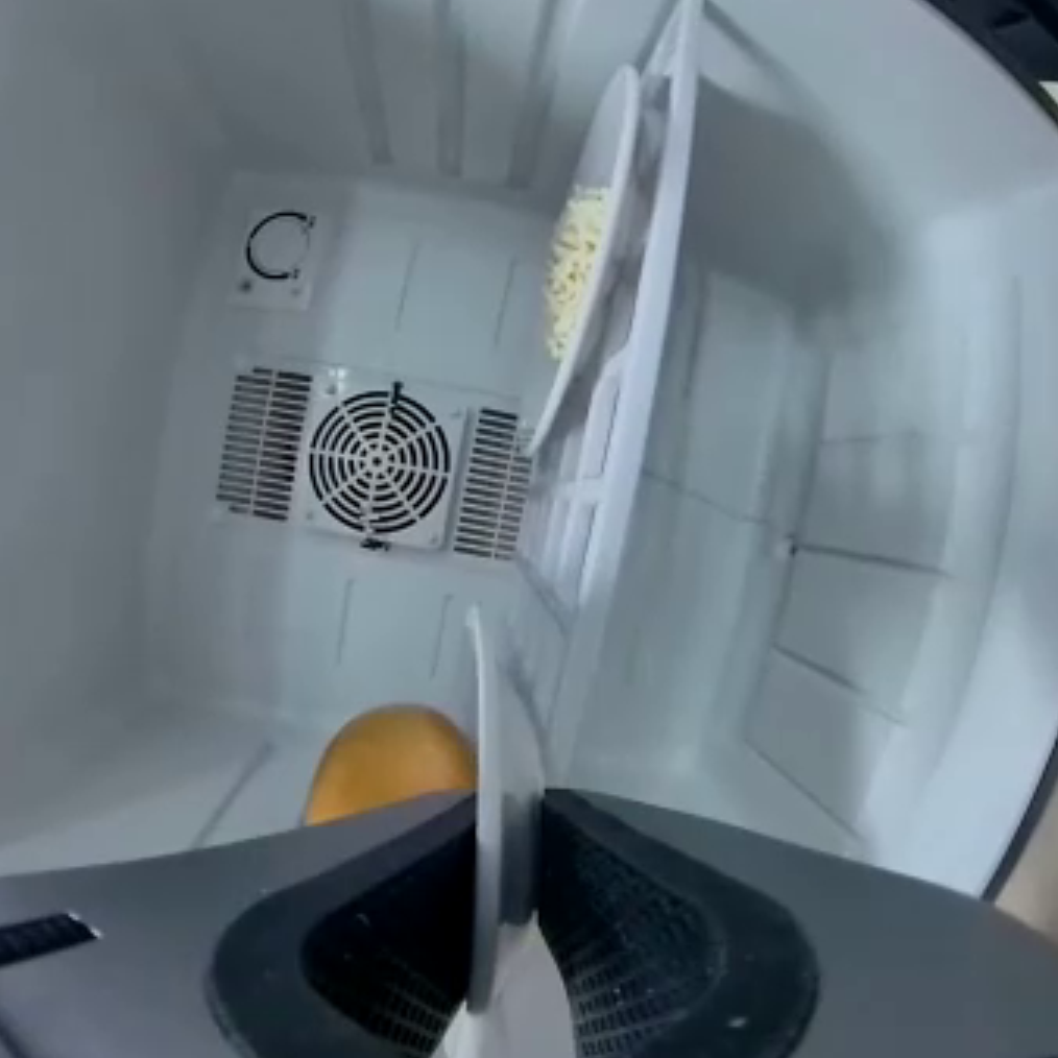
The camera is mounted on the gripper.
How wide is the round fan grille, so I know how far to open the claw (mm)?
78
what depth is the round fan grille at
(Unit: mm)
247
